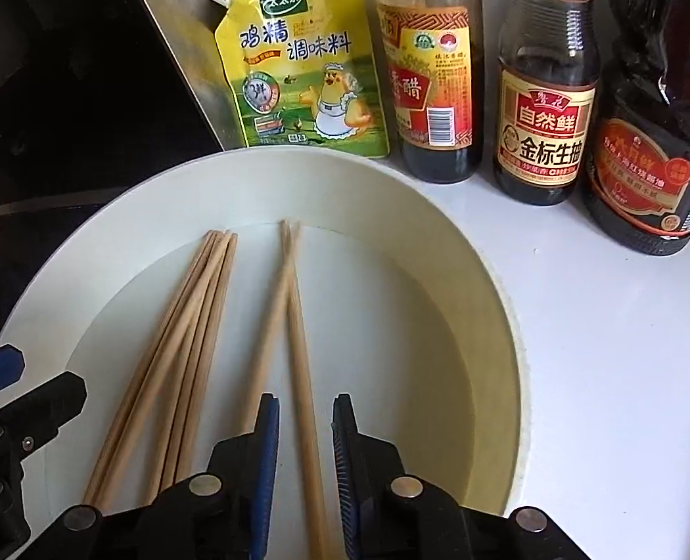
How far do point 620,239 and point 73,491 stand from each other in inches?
15.37

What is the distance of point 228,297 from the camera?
0.776ft

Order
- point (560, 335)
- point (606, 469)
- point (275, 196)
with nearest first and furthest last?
point (606, 469) → point (560, 335) → point (275, 196)

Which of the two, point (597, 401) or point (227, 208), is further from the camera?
point (227, 208)

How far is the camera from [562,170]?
9.26 inches

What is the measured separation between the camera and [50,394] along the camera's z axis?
11.2 centimetres

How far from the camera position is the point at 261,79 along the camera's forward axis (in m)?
0.293

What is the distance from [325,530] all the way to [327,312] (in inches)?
4.44

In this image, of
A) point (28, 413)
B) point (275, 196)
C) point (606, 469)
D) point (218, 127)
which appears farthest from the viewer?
point (218, 127)

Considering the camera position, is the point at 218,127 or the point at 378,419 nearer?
the point at 378,419

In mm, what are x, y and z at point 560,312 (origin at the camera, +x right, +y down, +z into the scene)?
(131, 17, 219)

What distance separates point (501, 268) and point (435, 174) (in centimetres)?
8.8

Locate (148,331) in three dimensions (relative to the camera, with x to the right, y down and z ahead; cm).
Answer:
(-12.4, 3.2, 23.4)

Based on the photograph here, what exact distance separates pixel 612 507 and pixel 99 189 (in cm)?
51.4

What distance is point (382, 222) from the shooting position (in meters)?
0.215

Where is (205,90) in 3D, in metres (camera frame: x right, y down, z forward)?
(-0.105, -0.151, 0.279)

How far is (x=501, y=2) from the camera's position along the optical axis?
191mm

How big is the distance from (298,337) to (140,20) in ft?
0.782

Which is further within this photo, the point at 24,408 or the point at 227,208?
the point at 227,208

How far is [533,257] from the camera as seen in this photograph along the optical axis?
0.802 ft

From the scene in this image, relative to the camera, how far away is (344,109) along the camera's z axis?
29.5 cm

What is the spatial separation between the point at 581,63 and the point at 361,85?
0.535 ft

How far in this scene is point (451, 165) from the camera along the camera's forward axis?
0.276m
